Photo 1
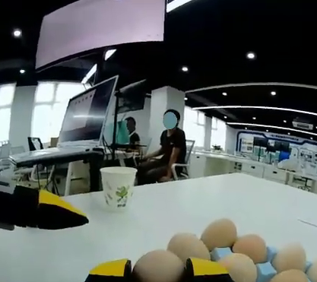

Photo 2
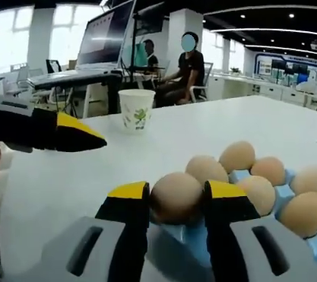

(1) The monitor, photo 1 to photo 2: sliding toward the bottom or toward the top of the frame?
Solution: Toward the top.
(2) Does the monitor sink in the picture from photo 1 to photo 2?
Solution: No.
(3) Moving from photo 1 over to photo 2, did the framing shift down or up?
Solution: Down.
